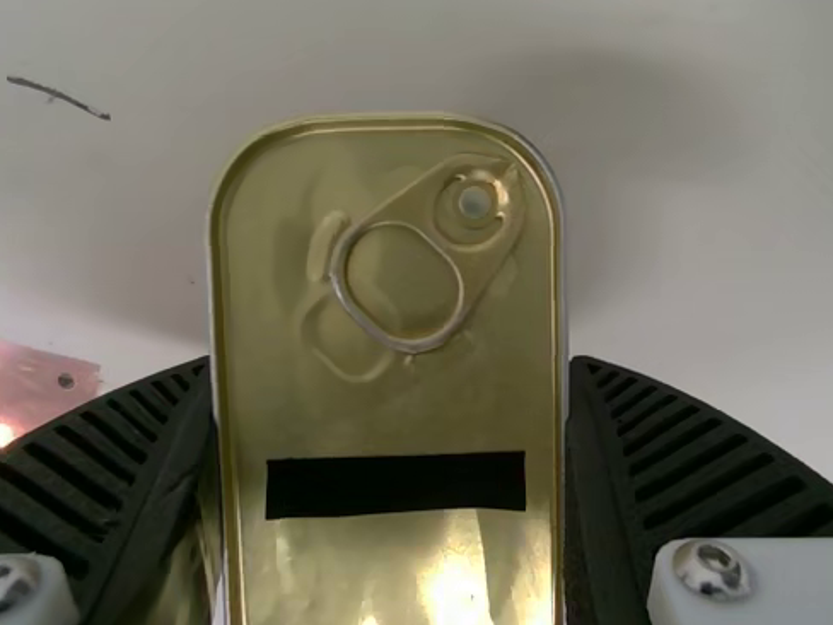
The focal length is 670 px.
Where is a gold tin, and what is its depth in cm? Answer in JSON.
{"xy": [390, 412], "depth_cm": 10.7}
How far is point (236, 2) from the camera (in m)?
0.139
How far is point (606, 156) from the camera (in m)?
0.150
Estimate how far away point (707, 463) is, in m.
0.091
